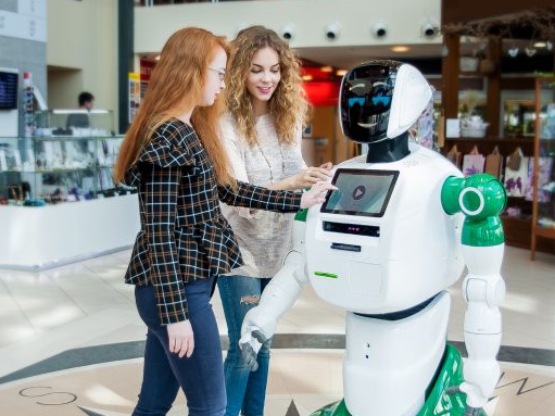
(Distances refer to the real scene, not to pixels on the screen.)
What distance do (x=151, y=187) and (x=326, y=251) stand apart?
54 cm

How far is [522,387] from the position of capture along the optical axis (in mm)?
3470

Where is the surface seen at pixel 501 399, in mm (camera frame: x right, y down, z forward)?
(928, 793, 3308)

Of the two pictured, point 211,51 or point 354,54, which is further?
point 354,54

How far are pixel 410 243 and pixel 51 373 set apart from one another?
2.22m

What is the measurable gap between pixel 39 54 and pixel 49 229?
410 cm

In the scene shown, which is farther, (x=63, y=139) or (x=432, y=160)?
(x=63, y=139)

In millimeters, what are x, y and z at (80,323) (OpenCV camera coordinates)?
(-1135, 665, 4660)

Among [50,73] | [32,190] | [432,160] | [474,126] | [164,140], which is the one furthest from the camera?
[50,73]

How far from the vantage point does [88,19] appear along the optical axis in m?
11.9

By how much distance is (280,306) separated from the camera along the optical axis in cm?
228

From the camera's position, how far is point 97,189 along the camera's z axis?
7.01m

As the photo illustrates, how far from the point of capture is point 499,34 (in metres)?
8.89

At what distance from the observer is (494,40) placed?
29.8 ft

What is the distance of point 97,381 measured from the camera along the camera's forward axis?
139 inches

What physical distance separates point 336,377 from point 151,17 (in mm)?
9606

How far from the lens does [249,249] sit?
97.9 inches

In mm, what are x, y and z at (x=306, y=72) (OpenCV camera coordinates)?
(536, -2480, 14709)

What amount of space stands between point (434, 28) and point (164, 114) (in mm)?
8384

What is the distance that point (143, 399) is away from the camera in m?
2.01

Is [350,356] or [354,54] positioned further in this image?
[354,54]

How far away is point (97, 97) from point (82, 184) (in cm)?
577

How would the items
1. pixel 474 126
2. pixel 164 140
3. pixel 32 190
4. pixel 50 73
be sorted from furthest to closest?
pixel 50 73 → pixel 474 126 → pixel 32 190 → pixel 164 140
